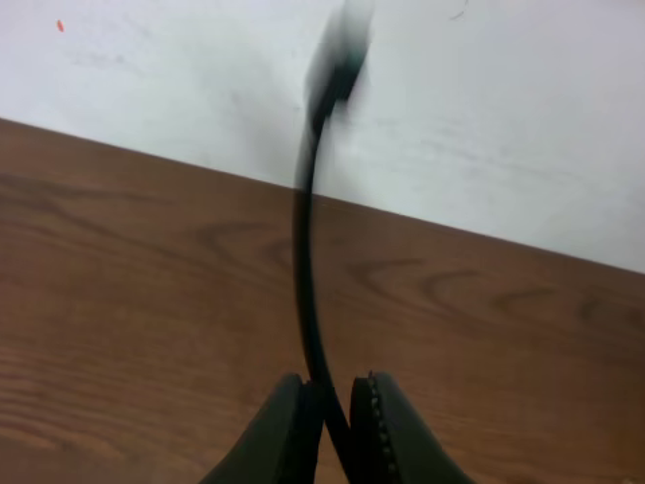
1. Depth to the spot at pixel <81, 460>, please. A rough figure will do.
~41 centimetres
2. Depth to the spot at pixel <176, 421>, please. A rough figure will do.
~44 centimetres
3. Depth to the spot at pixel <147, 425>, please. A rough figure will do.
~43 centimetres
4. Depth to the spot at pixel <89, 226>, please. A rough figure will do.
~52 centimetres
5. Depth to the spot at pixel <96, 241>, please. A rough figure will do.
~51 centimetres
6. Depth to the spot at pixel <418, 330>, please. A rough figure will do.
~54 centimetres
